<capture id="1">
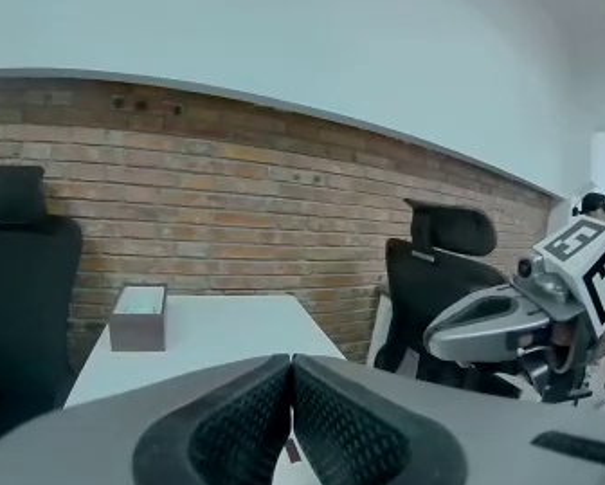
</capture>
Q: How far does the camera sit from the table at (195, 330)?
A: 70.4 centimetres.
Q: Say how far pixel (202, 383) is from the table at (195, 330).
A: 69.8 centimetres.
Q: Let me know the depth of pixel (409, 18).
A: 91.7 centimetres.
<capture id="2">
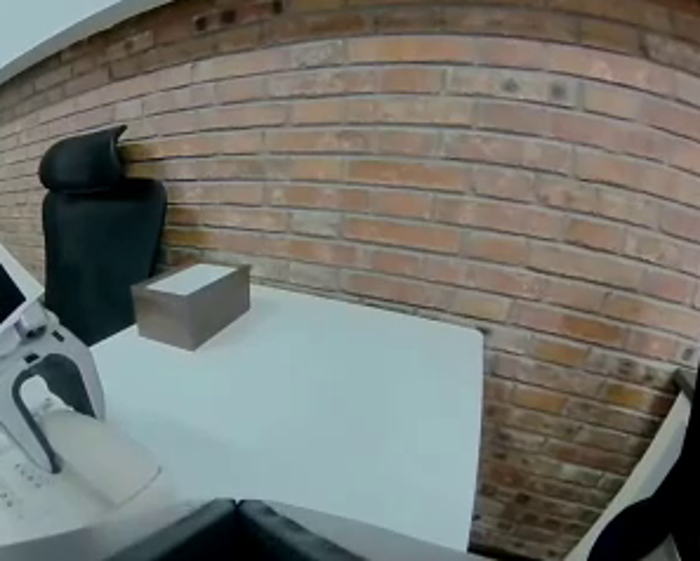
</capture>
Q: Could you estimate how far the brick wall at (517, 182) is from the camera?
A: 67.9 centimetres.
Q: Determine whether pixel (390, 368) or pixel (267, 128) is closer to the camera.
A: Pixel (390, 368).
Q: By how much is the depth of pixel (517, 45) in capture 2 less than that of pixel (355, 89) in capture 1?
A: 27.6 centimetres.
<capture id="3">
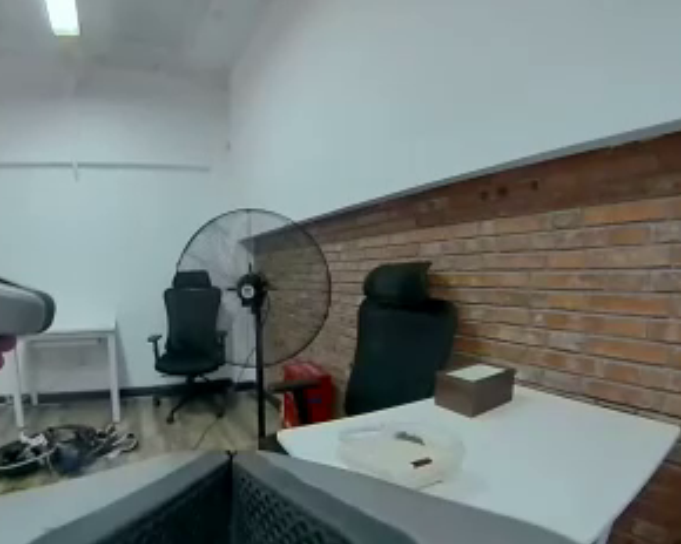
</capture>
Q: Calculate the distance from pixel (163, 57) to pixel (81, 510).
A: 381.2 centimetres.
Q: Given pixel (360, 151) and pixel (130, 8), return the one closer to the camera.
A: Pixel (360, 151).
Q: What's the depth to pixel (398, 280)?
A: 147.4 centimetres.
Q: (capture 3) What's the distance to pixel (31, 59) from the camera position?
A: 220.2 centimetres.
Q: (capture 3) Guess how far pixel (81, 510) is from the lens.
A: 4.9 centimetres.
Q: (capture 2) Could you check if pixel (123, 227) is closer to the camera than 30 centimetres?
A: No.
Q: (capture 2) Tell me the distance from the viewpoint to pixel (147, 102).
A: 81.4 centimetres.
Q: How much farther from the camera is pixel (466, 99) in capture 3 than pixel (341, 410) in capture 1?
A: 108.6 centimetres.
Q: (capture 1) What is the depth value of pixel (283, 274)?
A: 107.0 centimetres.
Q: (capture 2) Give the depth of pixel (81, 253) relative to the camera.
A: 82.5 centimetres.
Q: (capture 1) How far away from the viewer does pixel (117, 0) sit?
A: 51.6 centimetres.
